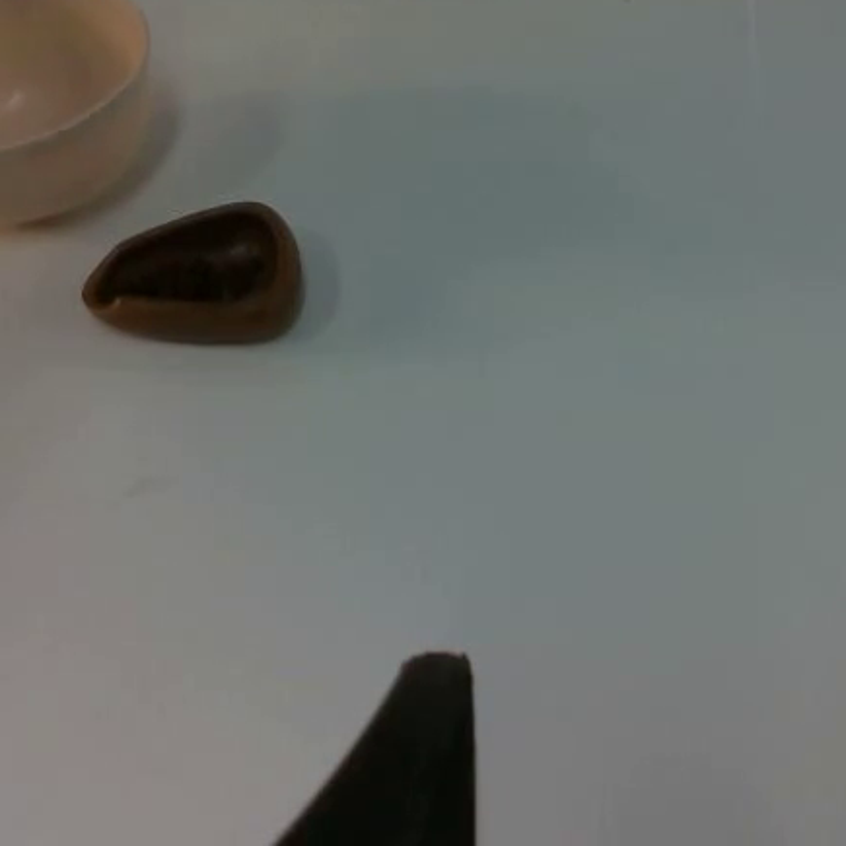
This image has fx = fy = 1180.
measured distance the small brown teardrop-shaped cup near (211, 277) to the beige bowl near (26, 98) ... 18.5 cm.
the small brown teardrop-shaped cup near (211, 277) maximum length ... 9.0 cm.
